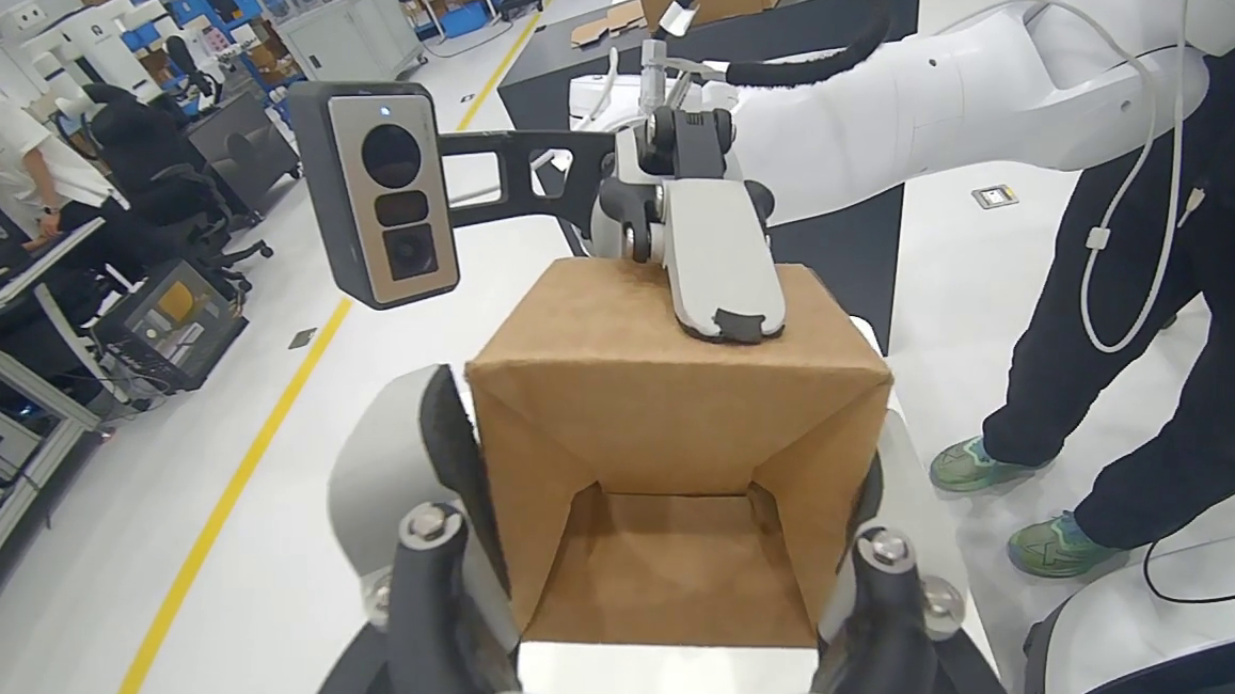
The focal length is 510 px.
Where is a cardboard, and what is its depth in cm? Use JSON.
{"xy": [676, 484], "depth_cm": 11.9}
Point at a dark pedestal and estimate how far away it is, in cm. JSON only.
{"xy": [851, 246], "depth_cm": 111.5}
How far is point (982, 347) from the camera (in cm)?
135.4
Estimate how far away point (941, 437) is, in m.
1.234
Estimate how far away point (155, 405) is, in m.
2.308
